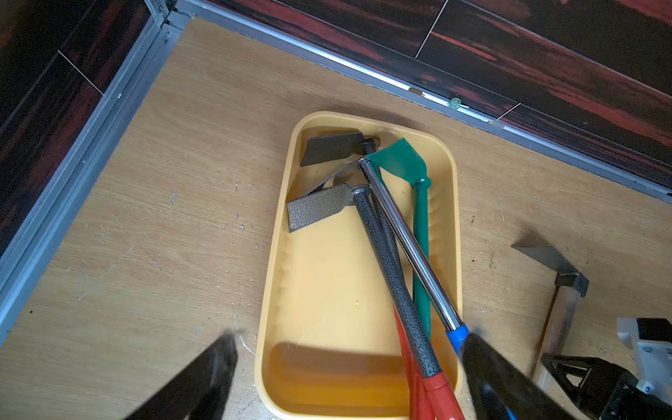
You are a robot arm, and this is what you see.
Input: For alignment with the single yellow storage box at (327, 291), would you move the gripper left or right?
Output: left
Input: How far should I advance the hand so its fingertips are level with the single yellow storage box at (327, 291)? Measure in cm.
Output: 19.5
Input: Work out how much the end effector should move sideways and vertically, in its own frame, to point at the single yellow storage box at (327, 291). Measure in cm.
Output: left by 2.2; down by 16.4
